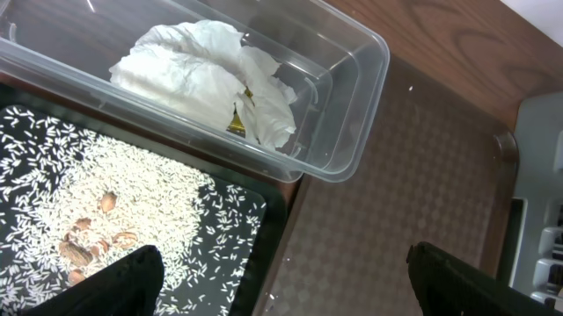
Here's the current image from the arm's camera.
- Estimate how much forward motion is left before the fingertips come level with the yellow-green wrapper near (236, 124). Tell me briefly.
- 16.4 cm.
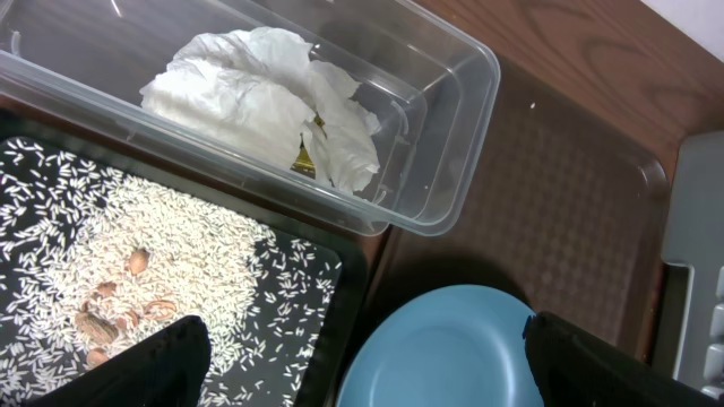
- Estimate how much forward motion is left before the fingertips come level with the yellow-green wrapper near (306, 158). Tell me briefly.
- 16.5 cm.
